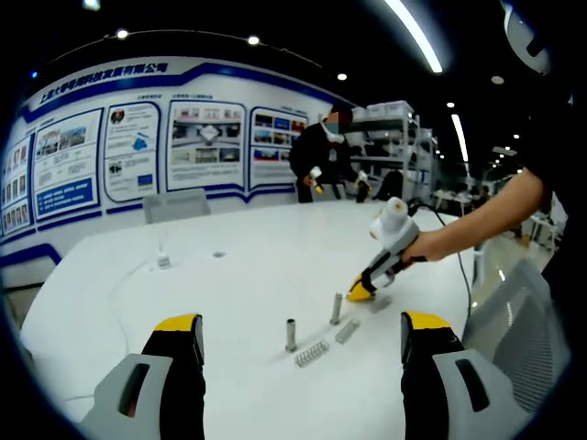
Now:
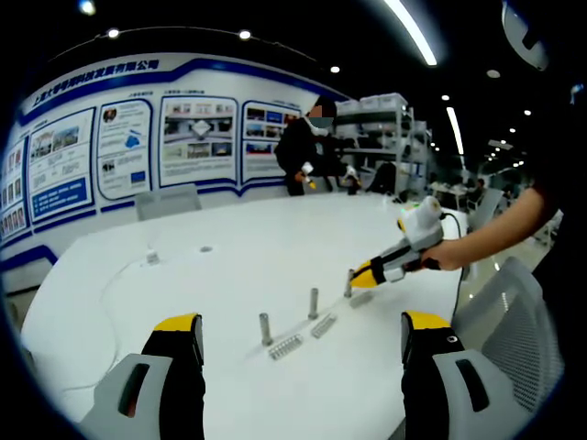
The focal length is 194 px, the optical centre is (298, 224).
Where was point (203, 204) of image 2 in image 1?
[212, 209]
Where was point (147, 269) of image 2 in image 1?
[157, 272]
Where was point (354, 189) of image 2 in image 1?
[362, 197]
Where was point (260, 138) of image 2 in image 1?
[267, 145]
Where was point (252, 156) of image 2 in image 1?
[260, 162]
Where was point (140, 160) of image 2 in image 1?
[148, 163]
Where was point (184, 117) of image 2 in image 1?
[192, 122]
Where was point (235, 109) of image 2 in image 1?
[243, 115]
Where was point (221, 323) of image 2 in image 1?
[241, 330]
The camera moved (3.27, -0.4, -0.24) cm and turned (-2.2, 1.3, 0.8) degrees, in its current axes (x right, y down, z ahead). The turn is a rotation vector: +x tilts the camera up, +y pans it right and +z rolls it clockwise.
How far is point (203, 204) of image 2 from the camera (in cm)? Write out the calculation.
Same point in image 1: (212, 209)
Lens distortion: too large to triangulate
Estimated depth ≈ 208.8 cm
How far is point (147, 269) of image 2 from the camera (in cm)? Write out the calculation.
Same point in image 1: (157, 272)
Lens distortion: too large to triangulate
Estimated depth ≈ 39.4 cm
